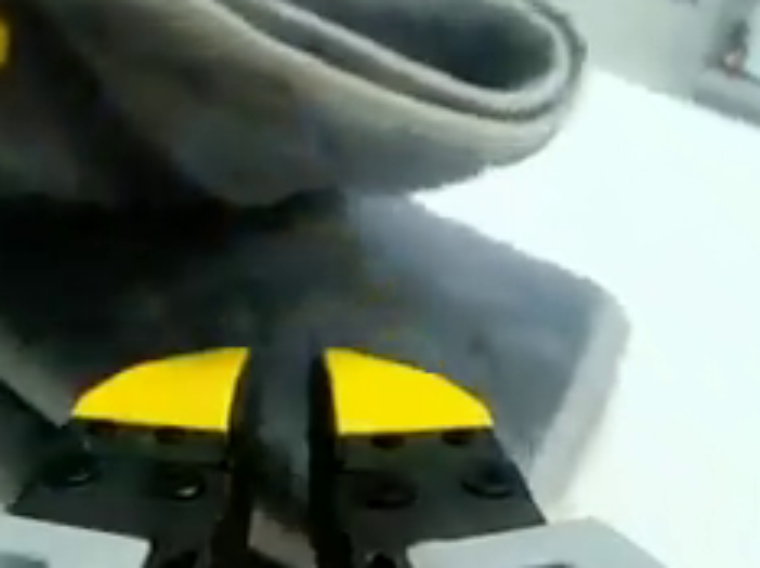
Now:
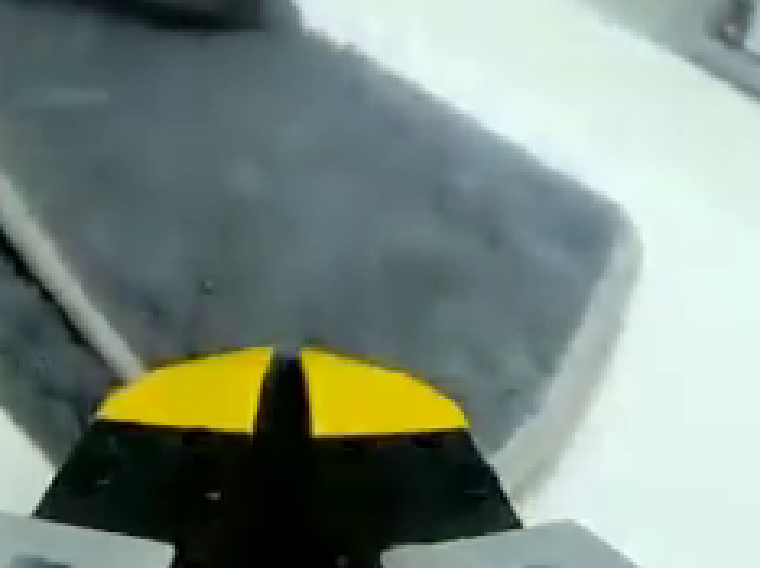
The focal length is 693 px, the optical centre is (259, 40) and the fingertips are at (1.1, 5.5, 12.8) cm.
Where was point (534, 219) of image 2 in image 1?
[516, 315]
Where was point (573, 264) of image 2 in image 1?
[555, 351]
